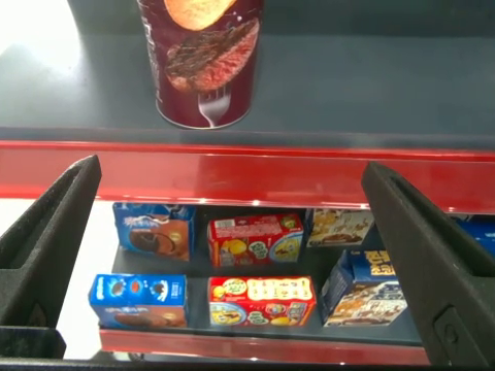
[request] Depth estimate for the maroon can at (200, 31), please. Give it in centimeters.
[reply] 15.3 centimeters.
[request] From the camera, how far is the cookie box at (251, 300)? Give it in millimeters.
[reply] 423 millimeters.
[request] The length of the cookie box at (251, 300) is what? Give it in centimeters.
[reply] 13.2 centimeters.
